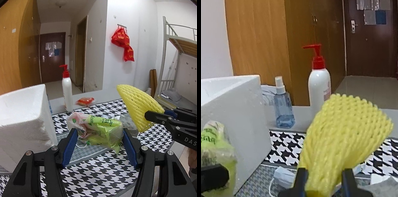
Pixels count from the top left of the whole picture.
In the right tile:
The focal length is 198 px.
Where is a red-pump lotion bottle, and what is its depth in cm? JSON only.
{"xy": [319, 87], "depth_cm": 39.6}
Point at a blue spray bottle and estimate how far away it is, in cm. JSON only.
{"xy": [283, 107], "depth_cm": 47.3}
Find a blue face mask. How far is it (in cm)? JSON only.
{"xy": [286, 174], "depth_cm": 27.4}
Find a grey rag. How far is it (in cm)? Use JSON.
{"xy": [388, 187], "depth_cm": 25.0}
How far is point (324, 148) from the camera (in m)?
0.121
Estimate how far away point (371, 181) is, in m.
0.284
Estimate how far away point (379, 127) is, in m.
0.151
